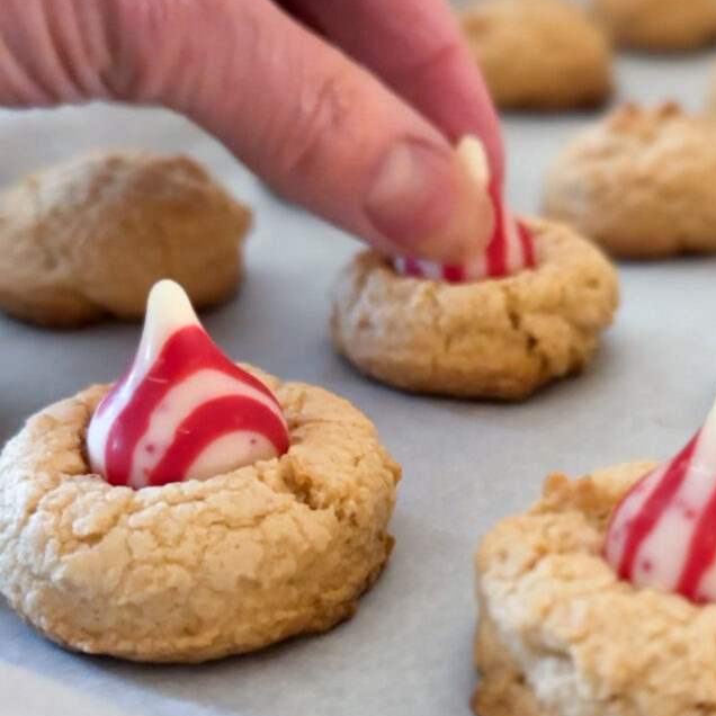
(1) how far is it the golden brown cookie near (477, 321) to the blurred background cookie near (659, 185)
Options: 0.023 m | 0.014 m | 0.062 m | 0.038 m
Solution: 0.062 m
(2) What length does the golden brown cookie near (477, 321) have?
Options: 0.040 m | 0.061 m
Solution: 0.040 m
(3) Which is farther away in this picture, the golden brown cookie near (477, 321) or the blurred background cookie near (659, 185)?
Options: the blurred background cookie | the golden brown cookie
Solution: the blurred background cookie
